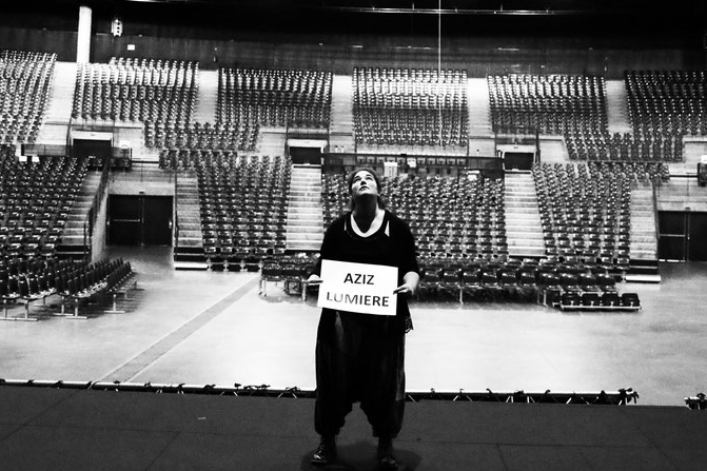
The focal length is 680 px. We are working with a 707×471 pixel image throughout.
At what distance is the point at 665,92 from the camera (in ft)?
78.8

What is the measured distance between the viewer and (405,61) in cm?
2648

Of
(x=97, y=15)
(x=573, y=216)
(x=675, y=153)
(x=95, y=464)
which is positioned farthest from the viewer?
(x=97, y=15)

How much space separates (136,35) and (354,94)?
8.87 m

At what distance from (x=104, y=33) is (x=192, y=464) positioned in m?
25.9

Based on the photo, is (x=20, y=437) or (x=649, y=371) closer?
(x=20, y=437)

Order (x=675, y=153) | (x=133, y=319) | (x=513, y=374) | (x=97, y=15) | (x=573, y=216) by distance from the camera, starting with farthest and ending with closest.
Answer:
1. (x=97, y=15)
2. (x=675, y=153)
3. (x=573, y=216)
4. (x=133, y=319)
5. (x=513, y=374)

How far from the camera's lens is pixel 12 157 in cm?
2029

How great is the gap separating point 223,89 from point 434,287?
14710 mm

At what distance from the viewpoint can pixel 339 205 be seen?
741 inches

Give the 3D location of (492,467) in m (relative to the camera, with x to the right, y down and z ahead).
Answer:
(0.68, 1.12, 3.39)

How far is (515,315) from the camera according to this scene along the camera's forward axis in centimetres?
1186

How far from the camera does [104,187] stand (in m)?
20.1

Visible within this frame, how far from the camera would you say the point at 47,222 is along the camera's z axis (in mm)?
17232

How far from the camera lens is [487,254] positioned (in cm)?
1621

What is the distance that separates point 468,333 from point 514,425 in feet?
20.5

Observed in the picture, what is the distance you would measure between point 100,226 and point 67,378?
13165 millimetres

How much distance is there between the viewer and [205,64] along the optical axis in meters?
26.3

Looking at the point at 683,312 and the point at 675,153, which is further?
the point at 675,153

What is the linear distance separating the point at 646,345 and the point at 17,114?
21.0 m

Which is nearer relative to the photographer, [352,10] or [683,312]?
[683,312]

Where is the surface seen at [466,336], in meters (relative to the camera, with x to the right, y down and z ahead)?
(1.64, 1.45, 9.94)

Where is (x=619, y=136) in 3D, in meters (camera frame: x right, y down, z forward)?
(8.99, -3.35, 22.53)
